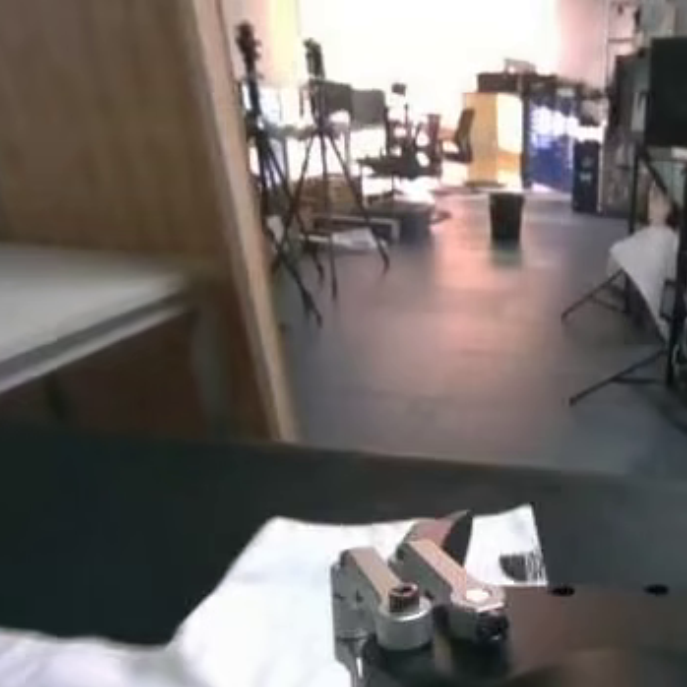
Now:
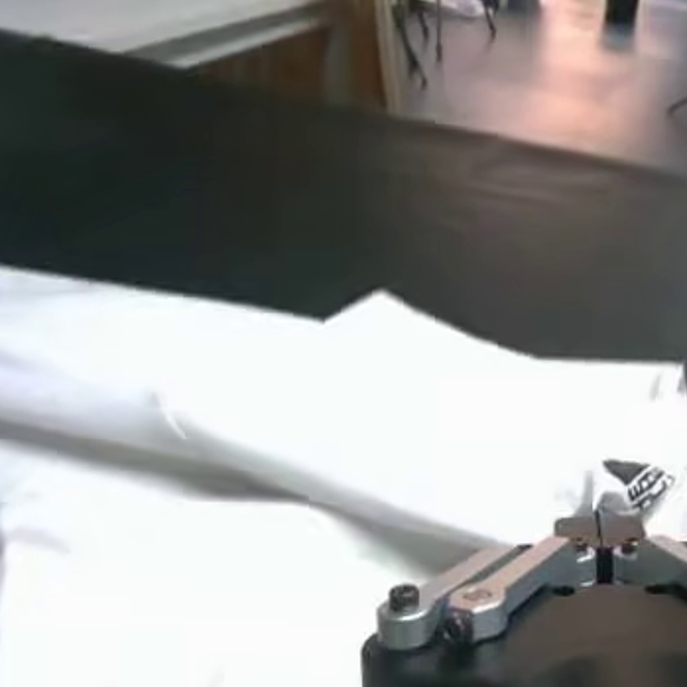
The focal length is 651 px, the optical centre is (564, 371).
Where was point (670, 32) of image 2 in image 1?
[553, 243]
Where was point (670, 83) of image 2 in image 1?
[560, 290]
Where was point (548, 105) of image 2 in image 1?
[444, 326]
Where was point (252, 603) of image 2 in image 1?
out of view
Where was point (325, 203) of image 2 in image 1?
[119, 606]
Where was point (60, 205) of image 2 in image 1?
out of view
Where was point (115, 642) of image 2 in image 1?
out of view
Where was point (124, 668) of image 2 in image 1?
out of view
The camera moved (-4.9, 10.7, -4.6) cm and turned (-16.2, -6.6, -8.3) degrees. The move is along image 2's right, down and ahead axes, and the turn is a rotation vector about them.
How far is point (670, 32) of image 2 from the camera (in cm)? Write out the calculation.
Same point in image 1: (553, 243)
Lens distortion: small
With the camera's turn undone = (553, 243) rotated by (16.2, 6.6, 8.3) degrees = (666, 39)
Disparity in y = 39 - 32 = 7 px, too small to triangulate
Depth ≈ 463.2 cm
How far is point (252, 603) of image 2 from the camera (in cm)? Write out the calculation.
Same point in image 1: out of view, so can't triangulate
Depth ≈ 24.3 cm
